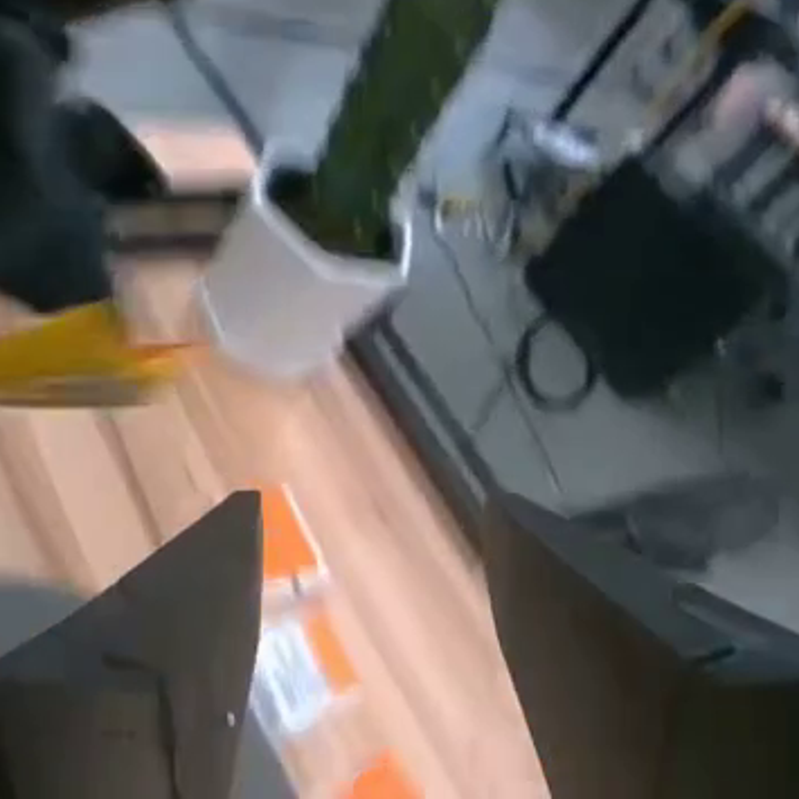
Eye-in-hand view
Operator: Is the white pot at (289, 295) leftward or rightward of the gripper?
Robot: left
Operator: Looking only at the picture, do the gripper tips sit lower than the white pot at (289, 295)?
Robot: yes
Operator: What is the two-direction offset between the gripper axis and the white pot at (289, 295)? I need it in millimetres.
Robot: left: 27 mm; down: 59 mm
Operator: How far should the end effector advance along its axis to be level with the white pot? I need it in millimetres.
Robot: roughly 424 mm
